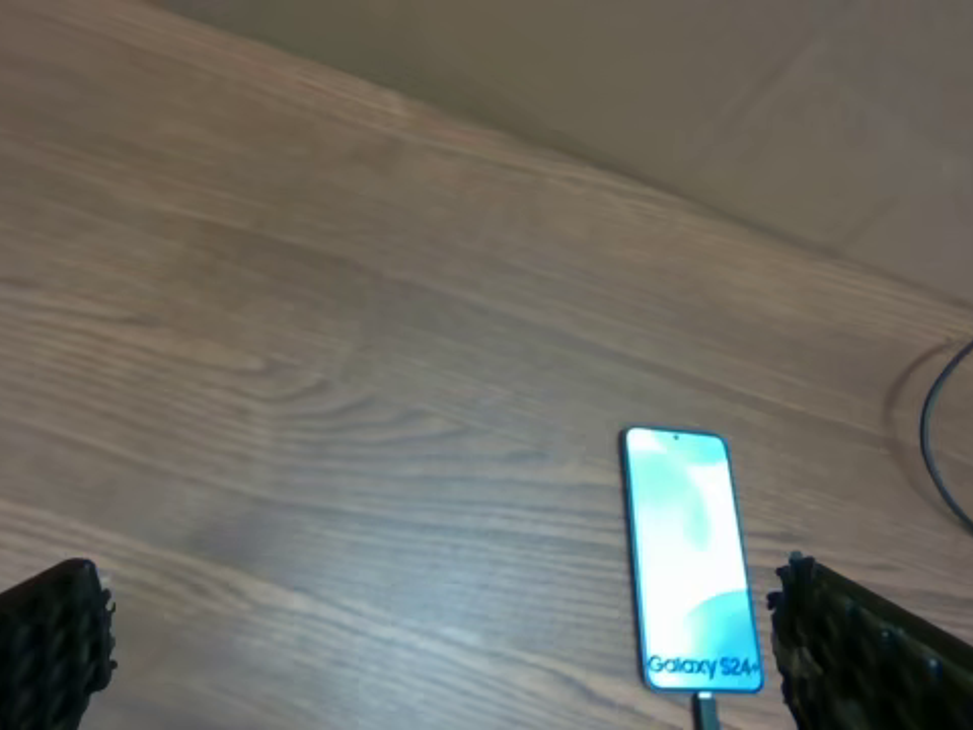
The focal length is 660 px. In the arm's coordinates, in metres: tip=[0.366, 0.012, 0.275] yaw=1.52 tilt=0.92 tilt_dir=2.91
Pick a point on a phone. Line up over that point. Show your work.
Phone: pixel (700, 649)
Going straight down, the gripper lands at: (296, 656)
Offset right in the image ≈ 0.232 m
Offset up in the image ≈ 0.006 m
Image right, in the arm's axes = (cos(yaw), sin(yaw)) = (cos(1.52), sin(1.52)) = (0.051, 0.999)
Image up, in the arm's axes = (-sin(yaw), cos(yaw)) = (-0.999, 0.051)
Move = offset right × image right + offset up × image up = 0.232 × (0.051, 0.999) + 0.006 × (-0.999, 0.051) = (0.006, 0.232) m
Goal = tip + move = (0.366, 0.012) + (0.006, 0.232) = (0.372, 0.244) m
Length of the move = √(0.006² + 0.232²) = 0.232 m
Lined up to begin with (within 0.02 m)? 0.232 ≥ 0.02, so no
